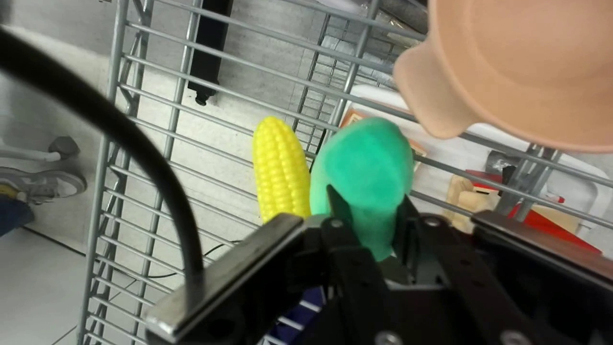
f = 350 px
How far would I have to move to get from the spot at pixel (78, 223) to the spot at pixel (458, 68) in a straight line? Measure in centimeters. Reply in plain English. The Euclidean distance from the spot at pixel (78, 223) to the spot at pixel (458, 68) measures 140.1cm.
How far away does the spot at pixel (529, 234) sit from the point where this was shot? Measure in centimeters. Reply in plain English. The spot at pixel (529, 234) sits 11.6cm from the camera.
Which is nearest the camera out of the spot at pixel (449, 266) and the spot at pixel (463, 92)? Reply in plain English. In this photo, of the spot at pixel (449, 266) and the spot at pixel (463, 92), the one closer to the camera is the spot at pixel (449, 266).
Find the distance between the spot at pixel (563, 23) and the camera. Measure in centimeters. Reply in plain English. By my estimate, the spot at pixel (563, 23) is 16.3cm from the camera.
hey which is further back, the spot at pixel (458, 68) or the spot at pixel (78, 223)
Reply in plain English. Of the spot at pixel (458, 68) and the spot at pixel (78, 223), the more distant from the viewpoint is the spot at pixel (78, 223).
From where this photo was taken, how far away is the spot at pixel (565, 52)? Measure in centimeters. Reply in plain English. From where the picture was taken, the spot at pixel (565, 52) is about 16.4cm away.
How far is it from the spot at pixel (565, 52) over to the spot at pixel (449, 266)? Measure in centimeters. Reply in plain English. A straight line from the spot at pixel (565, 52) to the spot at pixel (449, 266) would be 13.3cm long.
